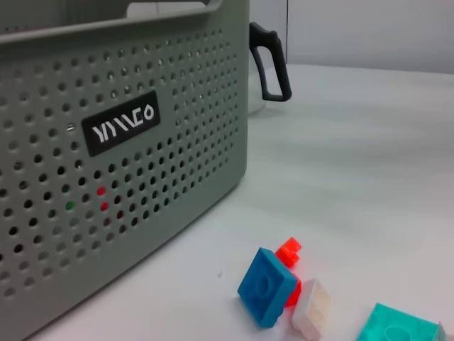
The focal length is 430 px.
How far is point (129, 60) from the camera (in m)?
0.24
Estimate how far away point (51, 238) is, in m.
0.23
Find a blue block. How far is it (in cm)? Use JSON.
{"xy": [267, 285], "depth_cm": 24.6}
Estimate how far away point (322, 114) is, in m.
0.59
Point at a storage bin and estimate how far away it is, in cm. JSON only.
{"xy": [120, 142], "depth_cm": 25.1}
